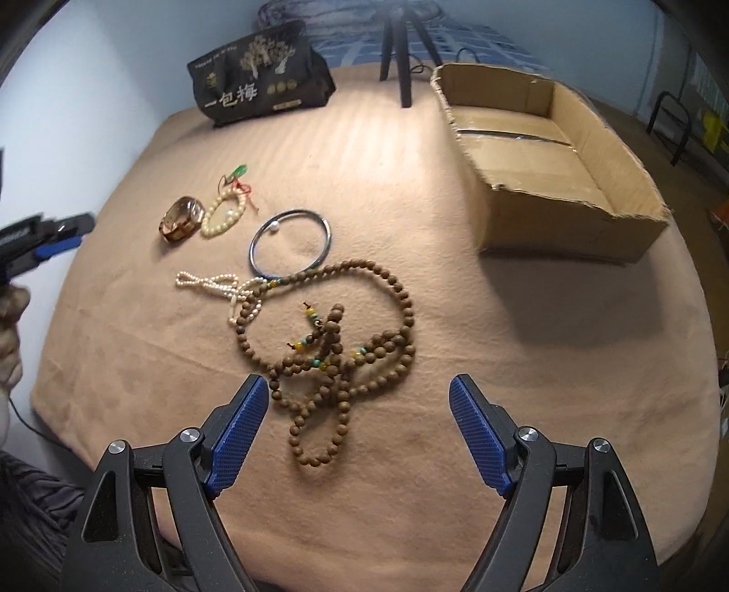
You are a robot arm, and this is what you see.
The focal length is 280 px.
Question: Camera-to-point at [427, 320] range, in millimetres? A rough figure will do.
Answer: 171mm.

Question: I'm trying to figure out if the point at [375, 135] or the point at [234, 245] is closer to the camera. Which?
Answer: The point at [234, 245].

Question: Has the open corrugated cardboard box located at [546, 137] got more than 400mm of space between it and the camera? Return a boolean.
Answer: False

Question: Judge whether the point at [201, 309] lies more than 260mm away from the camera. Return a boolean.
Answer: False

Question: Find the depth of the point at [337, 185]. Measure in millimetres. A rough figure will do.
Answer: 240mm.

Question: Work out how far the open corrugated cardboard box located at [546, 137] is from the point at [239, 253]. Measure in millimetres. A rough figure will do.
Answer: 355mm.

Question: How far does the point at [341, 61] lie from the point of view of this shot, in millimetres? A rough figure will do.
Answer: 480mm.

